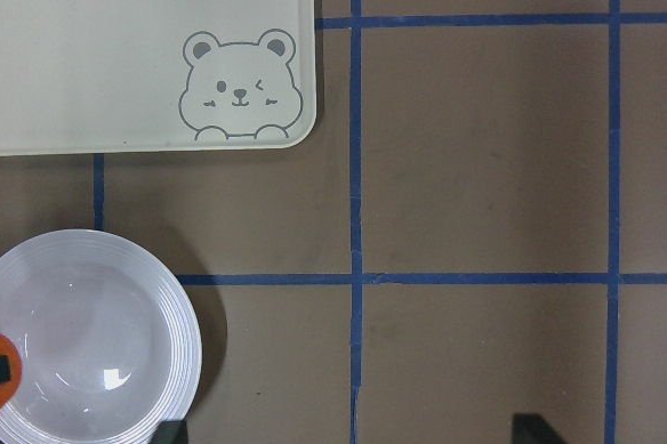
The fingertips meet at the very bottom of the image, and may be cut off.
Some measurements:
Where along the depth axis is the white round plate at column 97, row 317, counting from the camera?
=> around 0.503 meters
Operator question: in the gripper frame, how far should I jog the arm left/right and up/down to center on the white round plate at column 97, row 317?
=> left 0.212 meters, down 0.056 meters
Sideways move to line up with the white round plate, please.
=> left 0.212 meters
